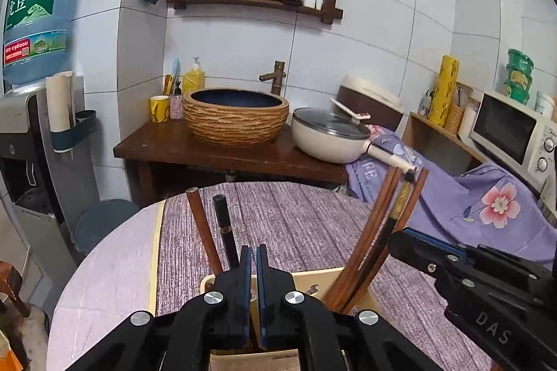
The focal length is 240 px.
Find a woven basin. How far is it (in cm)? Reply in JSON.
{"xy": [236, 120], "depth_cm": 68.4}
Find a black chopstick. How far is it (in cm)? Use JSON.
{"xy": [222, 220], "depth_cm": 14.4}
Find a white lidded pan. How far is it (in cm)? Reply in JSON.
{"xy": [329, 135], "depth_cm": 68.1}
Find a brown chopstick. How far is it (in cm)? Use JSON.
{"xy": [199, 224], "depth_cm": 14.1}
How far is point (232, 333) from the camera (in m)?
0.068
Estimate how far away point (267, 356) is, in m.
0.131
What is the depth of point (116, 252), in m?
0.353
